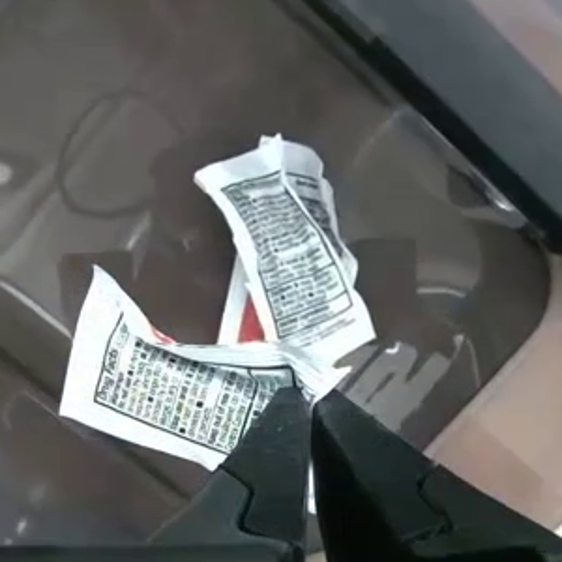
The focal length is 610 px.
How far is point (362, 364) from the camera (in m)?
0.172
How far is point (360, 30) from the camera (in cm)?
14.9
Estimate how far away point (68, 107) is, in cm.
15.6
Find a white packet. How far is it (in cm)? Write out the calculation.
Position in the image: (296, 263)
Edge pixels: (249, 152), (339, 356)
Apparent size = √((339 - 249)² + (356 - 152)²) = 223 px
True size ≈ 5.7 cm
Distance from the camera = focal length × true size / apparent size = 610 × 5.7 / 223 = 15.6 cm
